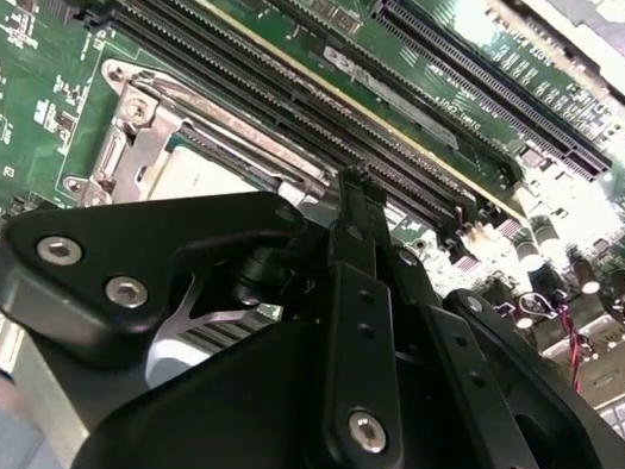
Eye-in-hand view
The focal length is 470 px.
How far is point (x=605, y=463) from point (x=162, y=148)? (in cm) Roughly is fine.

15 centimetres

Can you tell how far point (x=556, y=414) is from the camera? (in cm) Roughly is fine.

9 centimetres

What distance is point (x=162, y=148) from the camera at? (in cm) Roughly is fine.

16 centimetres

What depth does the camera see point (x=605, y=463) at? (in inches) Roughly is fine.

3 inches

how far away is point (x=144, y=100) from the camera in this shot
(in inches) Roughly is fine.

6 inches

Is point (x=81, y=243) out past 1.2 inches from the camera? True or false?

true

